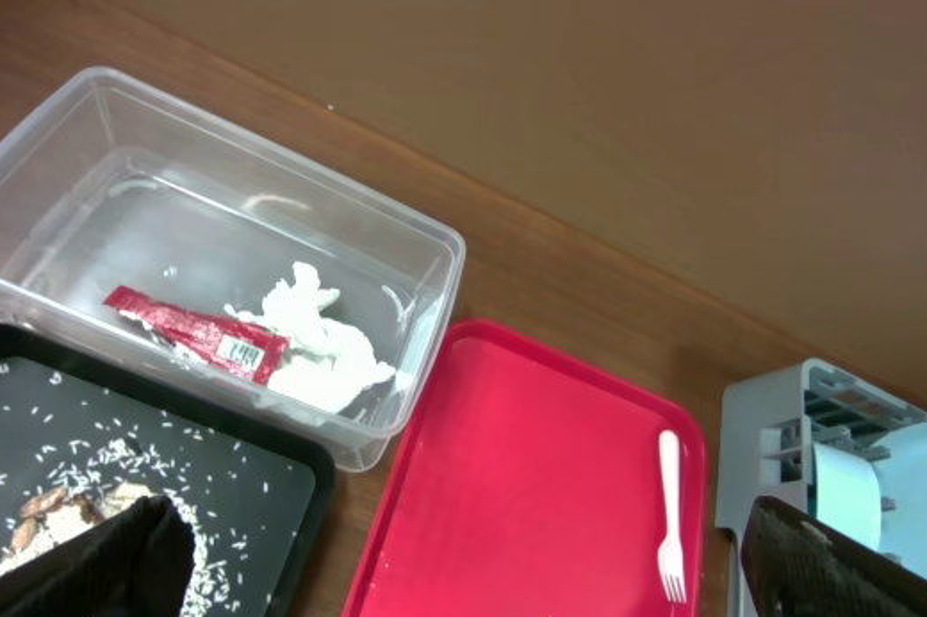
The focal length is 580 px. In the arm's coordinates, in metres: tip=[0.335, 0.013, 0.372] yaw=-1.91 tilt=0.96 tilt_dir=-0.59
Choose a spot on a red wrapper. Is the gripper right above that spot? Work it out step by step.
Red wrapper: pixel (236, 345)
Spot straight below the gripper: (289, 586)
Gap right in the picture ≈ -0.064 m
Gap up in the picture ≈ 0.167 m
Picture right, in the arm's axes = (cos(yaw), sin(yaw)) = (cos(-1.91), sin(-1.91)) = (-0.333, -0.943)
Picture up, in the arm's axes = (-sin(yaw), cos(yaw)) = (0.943, -0.333)
Move = gap right × picture right + gap up × picture up = -0.064 × (-0.333, -0.943) + 0.167 × (0.943, -0.333) = (0.179, 0.005) m
New position = tip + move = (0.335, 0.013) + (0.179, 0.005) = (0.514, 0.018) m
Distance to move = √(0.179² + 0.005²) = 0.179 m
Lined up (within 0.02 m)? 0.179 ≥ 0.02, so no
